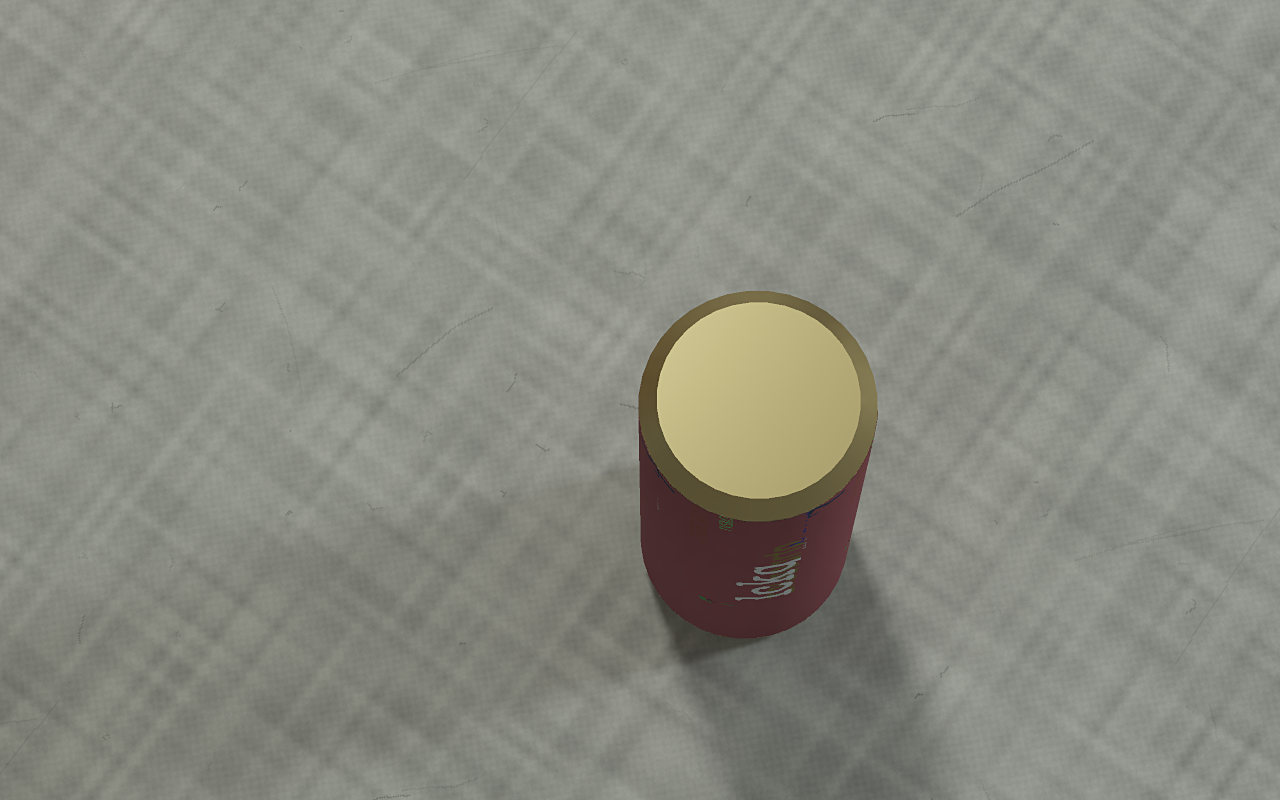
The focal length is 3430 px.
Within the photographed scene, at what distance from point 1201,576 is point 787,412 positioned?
174 mm

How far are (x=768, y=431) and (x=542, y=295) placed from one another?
162mm

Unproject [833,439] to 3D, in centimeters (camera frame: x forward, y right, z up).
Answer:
(75.3, 4.2, -0.9)

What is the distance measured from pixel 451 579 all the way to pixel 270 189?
117mm

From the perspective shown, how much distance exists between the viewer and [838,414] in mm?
754

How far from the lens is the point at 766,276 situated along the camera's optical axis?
2.966 ft

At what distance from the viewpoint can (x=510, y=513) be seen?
887 mm

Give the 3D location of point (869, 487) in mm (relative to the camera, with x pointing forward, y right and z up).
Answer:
(888, 59, -23)

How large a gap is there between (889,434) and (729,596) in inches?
3.41

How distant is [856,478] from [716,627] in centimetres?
11.4

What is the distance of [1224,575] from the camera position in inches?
34.70

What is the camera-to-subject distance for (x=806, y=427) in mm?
754

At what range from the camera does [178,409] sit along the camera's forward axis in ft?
2.936

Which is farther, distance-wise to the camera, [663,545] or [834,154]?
[834,154]

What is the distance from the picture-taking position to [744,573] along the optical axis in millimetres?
802

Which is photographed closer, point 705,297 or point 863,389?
point 863,389

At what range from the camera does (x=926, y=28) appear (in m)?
0.923

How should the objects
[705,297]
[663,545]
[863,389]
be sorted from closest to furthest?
[863,389]
[663,545]
[705,297]

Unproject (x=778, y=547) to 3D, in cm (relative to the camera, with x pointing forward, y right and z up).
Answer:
(77.8, 3.1, -3.3)

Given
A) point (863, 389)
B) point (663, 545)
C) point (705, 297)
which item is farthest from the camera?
point (705, 297)

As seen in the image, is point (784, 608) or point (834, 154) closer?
point (784, 608)

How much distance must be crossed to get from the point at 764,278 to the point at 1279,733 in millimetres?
177

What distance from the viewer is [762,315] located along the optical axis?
0.761m
